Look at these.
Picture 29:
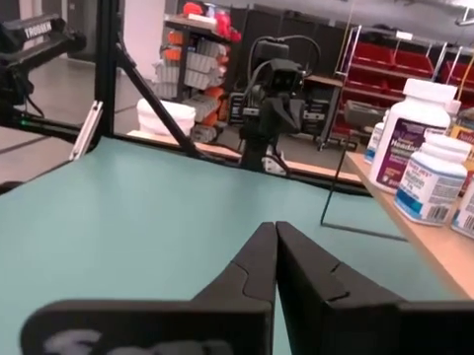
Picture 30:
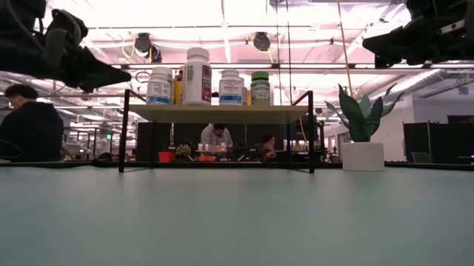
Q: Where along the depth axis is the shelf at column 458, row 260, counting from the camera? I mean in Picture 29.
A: The shelf at column 458, row 260 sits about 25.7 cm away.
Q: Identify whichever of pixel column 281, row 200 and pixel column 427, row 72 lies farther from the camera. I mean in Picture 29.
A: The more distant is pixel column 427, row 72.
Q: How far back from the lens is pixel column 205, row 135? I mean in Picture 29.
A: Its depth is about 334.6 cm.
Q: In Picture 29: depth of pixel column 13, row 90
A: Somewhere near 74.4 cm.
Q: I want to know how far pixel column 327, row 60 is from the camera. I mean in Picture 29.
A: Looks like 425.3 cm.
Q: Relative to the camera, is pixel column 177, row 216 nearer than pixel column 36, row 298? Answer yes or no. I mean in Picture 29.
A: no
